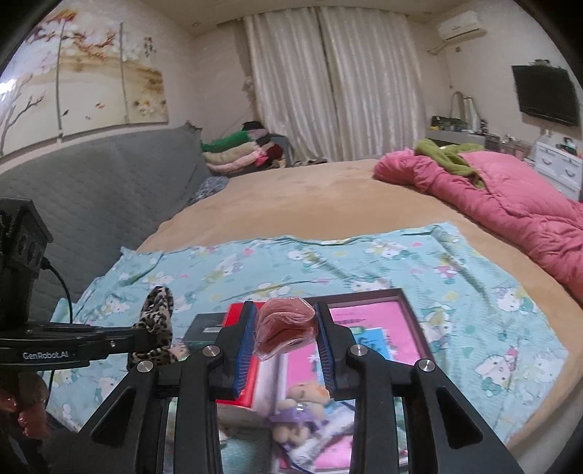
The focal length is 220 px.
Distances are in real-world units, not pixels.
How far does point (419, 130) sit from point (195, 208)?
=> 298.4 centimeters
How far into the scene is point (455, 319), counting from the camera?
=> 30.4 centimeters
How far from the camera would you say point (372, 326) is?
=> 35.3 centimeters
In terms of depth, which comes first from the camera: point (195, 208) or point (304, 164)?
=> point (195, 208)
